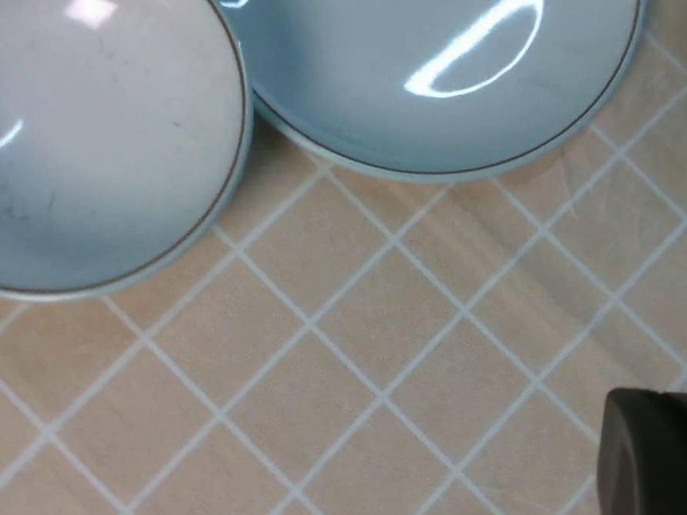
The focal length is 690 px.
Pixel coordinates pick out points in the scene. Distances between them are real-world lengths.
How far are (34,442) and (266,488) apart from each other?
0.278 feet

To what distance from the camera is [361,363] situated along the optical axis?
26.7 centimetres

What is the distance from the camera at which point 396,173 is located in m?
0.257

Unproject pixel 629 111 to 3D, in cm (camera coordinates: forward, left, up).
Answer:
(28.4, -12.0, 6.1)

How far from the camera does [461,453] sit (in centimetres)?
26.3

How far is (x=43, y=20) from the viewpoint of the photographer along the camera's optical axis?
0.281 m

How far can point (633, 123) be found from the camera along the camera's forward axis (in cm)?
28.3

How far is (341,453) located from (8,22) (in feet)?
0.689

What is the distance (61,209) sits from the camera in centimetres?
27.2

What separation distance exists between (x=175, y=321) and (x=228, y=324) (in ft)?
0.064

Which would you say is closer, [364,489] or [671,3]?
[364,489]

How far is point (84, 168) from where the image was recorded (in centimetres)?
27.4

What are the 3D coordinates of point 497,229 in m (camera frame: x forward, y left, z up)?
(0.275, -0.062, 0.011)

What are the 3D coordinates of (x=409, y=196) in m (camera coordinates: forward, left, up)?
(0.276, -0.026, 0.025)

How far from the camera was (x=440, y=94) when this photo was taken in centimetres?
27.4

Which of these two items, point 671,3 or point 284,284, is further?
point 671,3

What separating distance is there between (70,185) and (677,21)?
259 mm

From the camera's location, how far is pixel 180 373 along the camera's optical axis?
10.41 inches

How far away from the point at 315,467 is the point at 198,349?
0.204 feet

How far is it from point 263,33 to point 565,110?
0.396ft
